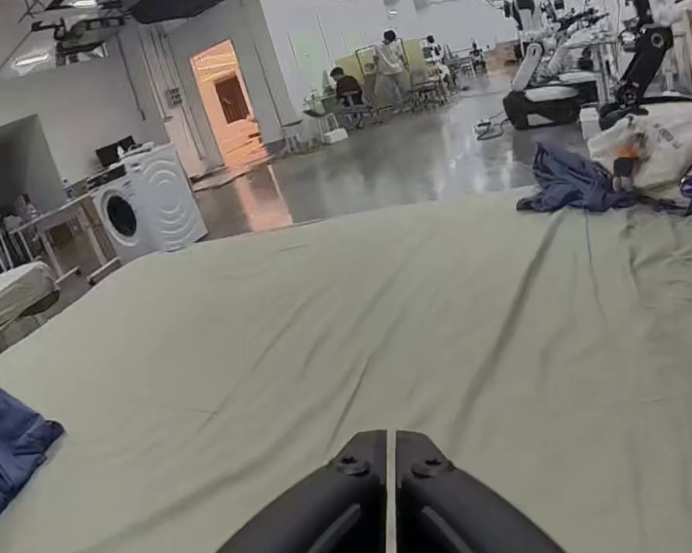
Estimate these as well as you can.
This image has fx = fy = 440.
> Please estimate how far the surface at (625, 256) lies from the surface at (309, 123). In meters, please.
About 6.786 meters apart.
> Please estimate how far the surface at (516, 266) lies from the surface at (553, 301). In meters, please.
About 0.140 meters apart.
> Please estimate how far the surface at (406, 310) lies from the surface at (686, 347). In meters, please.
About 0.416 meters apart.
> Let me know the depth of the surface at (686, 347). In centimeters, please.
Around 39.6 centimeters.
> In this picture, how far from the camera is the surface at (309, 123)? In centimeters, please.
The camera is 684.9 centimeters from the surface at (309, 123).
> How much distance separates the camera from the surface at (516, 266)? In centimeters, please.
Depth: 70.7 centimeters.
